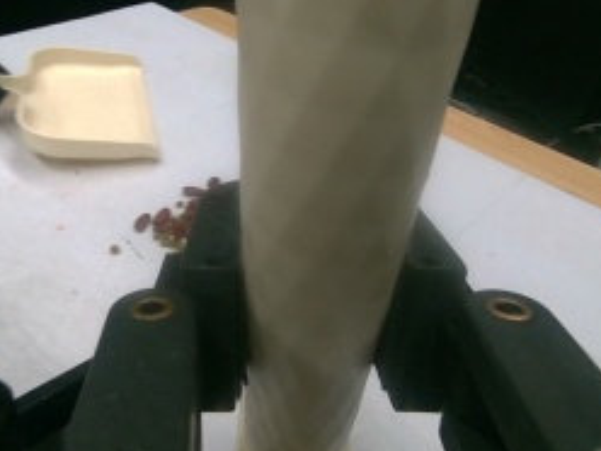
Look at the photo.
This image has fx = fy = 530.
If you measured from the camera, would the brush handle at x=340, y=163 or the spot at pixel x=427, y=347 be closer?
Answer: the brush handle at x=340, y=163
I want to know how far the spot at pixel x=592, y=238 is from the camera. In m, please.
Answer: 0.385m
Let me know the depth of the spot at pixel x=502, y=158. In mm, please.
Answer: 491mm
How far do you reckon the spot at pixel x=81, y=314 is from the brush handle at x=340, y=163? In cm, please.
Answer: 26.1cm
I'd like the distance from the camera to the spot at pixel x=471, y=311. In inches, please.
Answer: 2.9in
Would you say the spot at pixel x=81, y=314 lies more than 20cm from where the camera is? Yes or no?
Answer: yes
